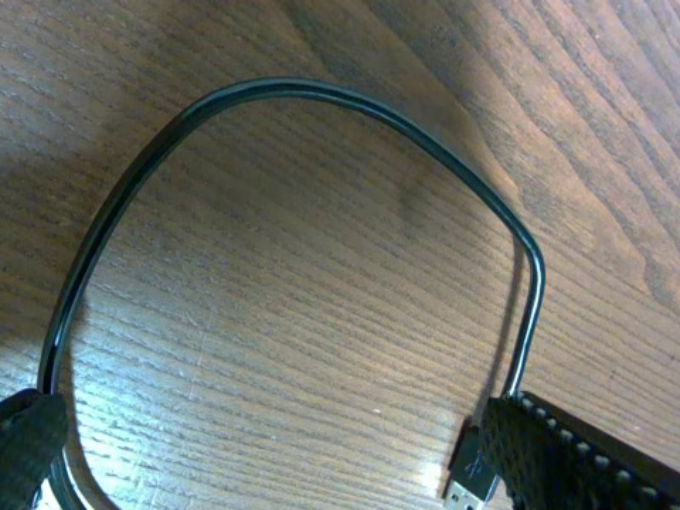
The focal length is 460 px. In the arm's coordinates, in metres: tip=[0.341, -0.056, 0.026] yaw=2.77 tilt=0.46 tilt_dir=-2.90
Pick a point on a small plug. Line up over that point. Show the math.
Small plug: at (473, 476)
Going straight down, the gripper lands at: (224, 352)
Gap right in the picture ≈ 0.090 m
Gap up in the picture ≈ -0.057 m
Picture right, in the arm's axes = (cos(yaw), sin(yaw)) = (cos(2.77), sin(2.77)) = (-0.932, 0.363)
Picture up, in the arm's axes = (-sin(yaw), cos(yaw)) = (-0.363, -0.932)
Move = gap right * picture right + gap up * picture up = 0.090 * (-0.932, 0.363) + (-0.057) * (-0.363, -0.932) = (-0.063, 0.086) m
Goal = tip + move = (0.341, -0.056) + (-0.063, 0.086) = (0.278, 0.030) m
Length of the move = sqrt((-0.063)^2 + 0.086^2) = 0.107 m
Lined up to begin with (within 0.02 m)? 0.107 >= 0.02, so no
